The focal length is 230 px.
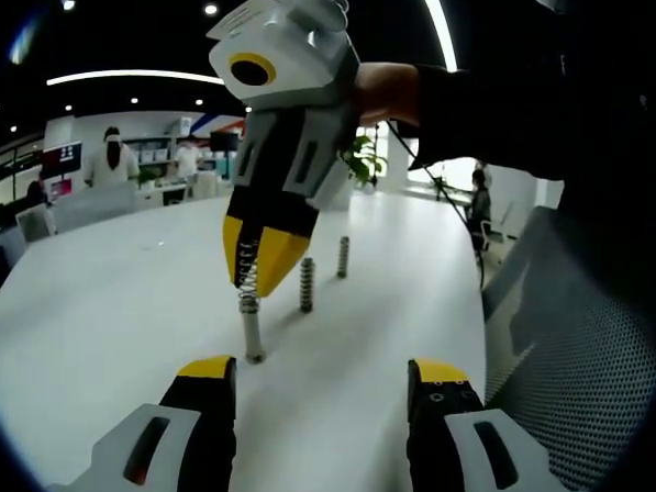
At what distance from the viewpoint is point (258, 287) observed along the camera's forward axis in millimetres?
142

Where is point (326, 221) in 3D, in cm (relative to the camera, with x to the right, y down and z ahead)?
(-0.3, -7.4, 70.0)

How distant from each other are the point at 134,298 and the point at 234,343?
173 millimetres

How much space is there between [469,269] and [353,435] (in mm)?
392

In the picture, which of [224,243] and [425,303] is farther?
[425,303]

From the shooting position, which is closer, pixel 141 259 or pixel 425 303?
pixel 425 303

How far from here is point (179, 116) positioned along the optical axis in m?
3.53

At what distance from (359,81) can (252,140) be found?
90 millimetres

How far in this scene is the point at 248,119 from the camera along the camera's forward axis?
15.3 centimetres

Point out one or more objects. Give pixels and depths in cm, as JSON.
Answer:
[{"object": "thin silver coil spring", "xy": [246, 279], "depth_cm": 14.9}, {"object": "bare metal pin", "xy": [253, 337], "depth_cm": 16.2}]

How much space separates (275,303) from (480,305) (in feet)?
0.90

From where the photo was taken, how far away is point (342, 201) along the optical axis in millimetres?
893

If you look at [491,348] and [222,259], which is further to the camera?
[222,259]

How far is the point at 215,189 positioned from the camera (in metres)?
2.95

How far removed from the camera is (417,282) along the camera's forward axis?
1.084 ft

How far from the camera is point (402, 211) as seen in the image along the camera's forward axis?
3.241 ft

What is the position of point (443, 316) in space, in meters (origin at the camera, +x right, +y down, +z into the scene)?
(0.139, 0.084, 0.247)

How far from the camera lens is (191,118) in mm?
3734
